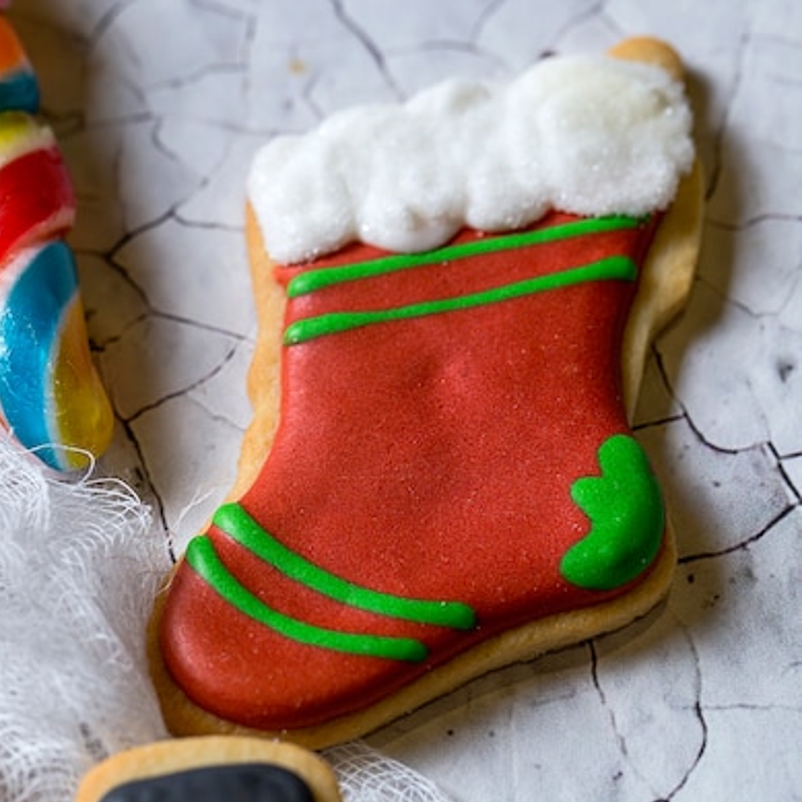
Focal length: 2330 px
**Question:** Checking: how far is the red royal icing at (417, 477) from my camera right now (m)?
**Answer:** About 0.269 meters

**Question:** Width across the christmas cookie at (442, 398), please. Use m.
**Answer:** About 0.053 meters

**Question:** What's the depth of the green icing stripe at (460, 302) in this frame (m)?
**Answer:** About 0.280 meters

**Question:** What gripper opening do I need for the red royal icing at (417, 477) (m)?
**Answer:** About 0.045 meters

